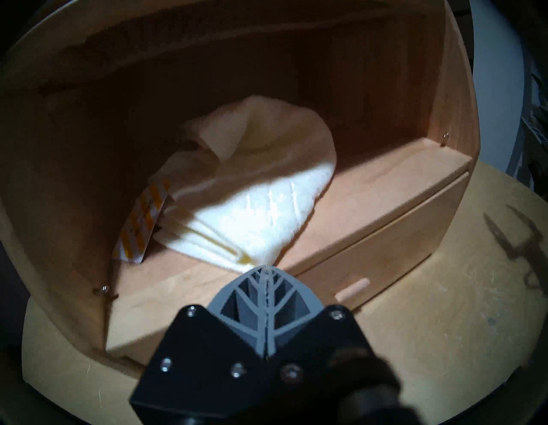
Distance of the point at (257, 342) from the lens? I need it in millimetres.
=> 67 mm
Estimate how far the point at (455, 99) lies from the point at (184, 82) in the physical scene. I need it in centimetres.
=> 39.2 cm
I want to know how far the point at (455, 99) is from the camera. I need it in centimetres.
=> 18.5 cm
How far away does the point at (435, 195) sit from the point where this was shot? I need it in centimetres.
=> 18.5 cm
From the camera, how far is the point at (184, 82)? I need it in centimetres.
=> 33.0 cm
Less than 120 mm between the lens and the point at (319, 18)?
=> no
